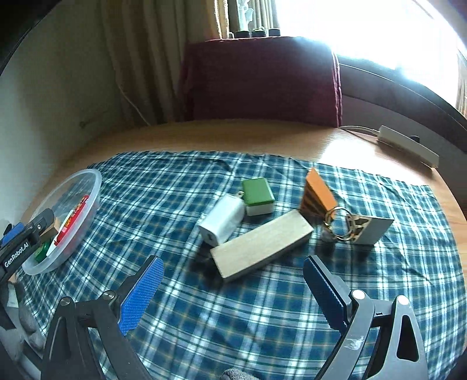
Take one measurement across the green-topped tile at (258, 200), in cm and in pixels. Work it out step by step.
Physical size ≈ 4.3 cm
Opposite edges: (255, 178), (261, 215)
Size in the image = √((261 − 255)² + (215 − 178)²) = 37 px
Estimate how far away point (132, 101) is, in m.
0.570
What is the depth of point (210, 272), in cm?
14.9
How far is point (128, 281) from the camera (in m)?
0.075
